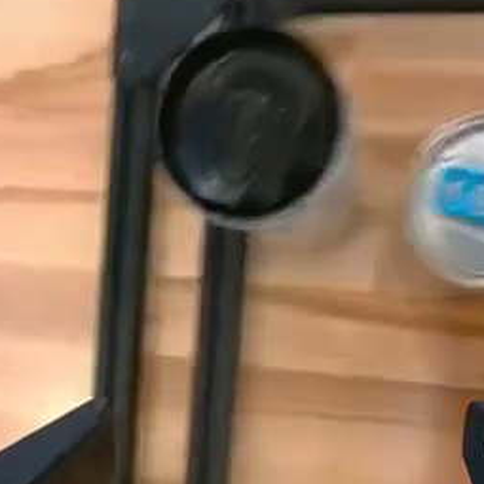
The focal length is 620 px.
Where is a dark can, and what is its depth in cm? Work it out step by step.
Location: (247, 118)
Opposite edges: (176, 184), (322, 62)
Size in pixels = √((322 − 176)² + (184 − 62)²) = 190 px
Actual size ≈ 5.2 cm
Depth = focal length × actual size / size in pixels = 620 × 5.2 / 190 = 17.0 cm
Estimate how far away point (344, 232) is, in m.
0.318
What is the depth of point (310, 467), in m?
0.328
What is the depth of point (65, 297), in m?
0.352
